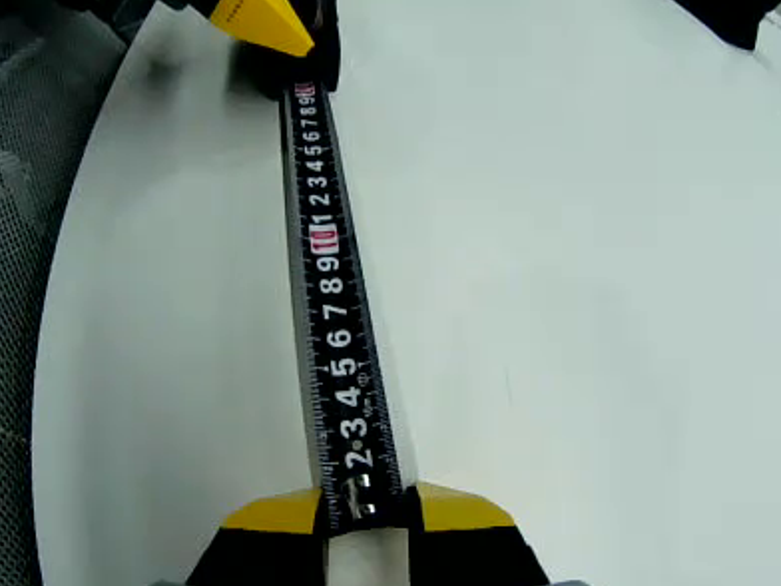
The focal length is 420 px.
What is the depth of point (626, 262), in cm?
15.7
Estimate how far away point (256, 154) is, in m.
0.195
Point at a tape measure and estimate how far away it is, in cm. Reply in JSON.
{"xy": [345, 397], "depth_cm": 12.8}
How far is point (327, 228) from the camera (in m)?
0.158
